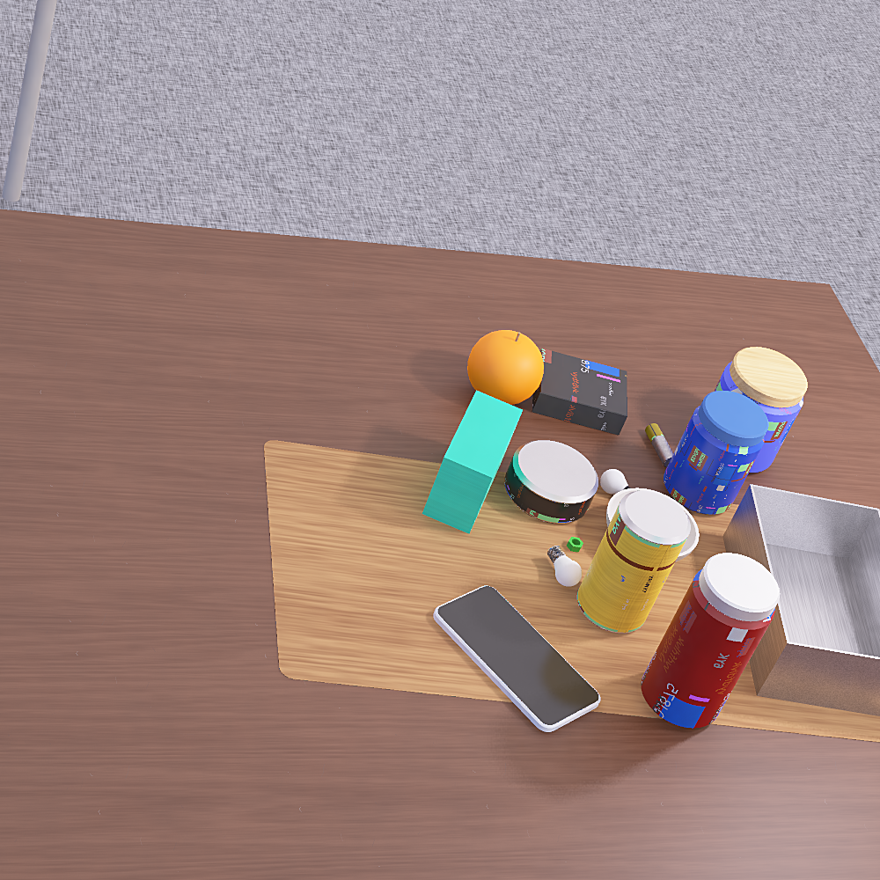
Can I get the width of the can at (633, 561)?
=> 0.07 meters
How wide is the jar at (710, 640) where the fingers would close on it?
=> 0.07 meters
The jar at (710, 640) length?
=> 0.16 meters
